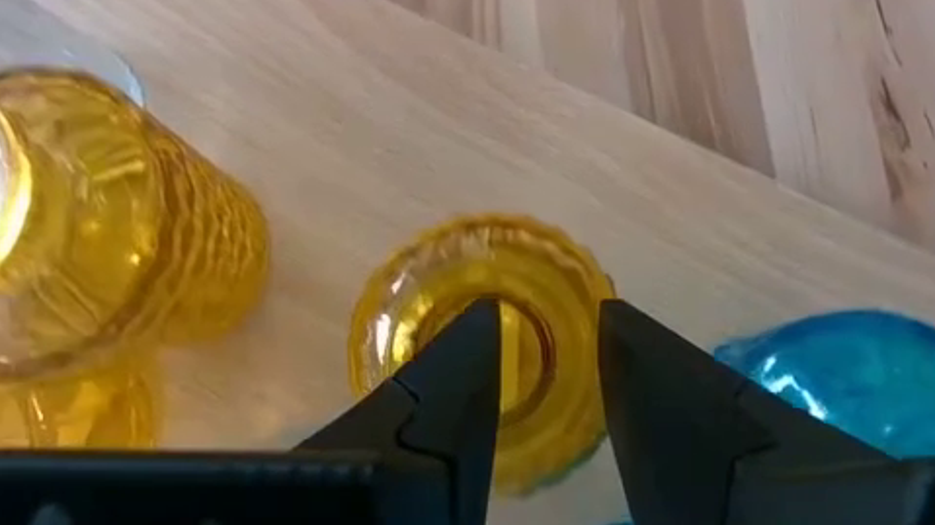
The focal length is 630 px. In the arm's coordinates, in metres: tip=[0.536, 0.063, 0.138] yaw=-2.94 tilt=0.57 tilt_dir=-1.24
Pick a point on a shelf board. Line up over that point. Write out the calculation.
Shelf board: pixel (516, 135)
Going straight down, the gripper lands at: (557, 342)
Gap right in the image: about -0.012 m
Gap up in the image: about 0.070 m
Image right, in the arm's axes = (cos(yaw), sin(yaw)) = (cos(-2.94), sin(-2.94)) = (-0.980, -0.200)
Image up, in the arm's axes = (-sin(yaw), cos(yaw)) = (0.200, -0.980)
Move = gap right * image right + gap up * image up = -0.012 * (-0.980, -0.200) + 0.070 * (0.200, -0.980) = (0.026, -0.066) m
Goal = tip + move = (0.536, 0.063) + (0.026, -0.066) = (0.562, -0.003) m
Distance to move = sqrt(0.026^2 + (-0.066)^2) = 0.071 m
Lined up to begin with (within 0.02 m)? 0.071 >= 0.02, so no
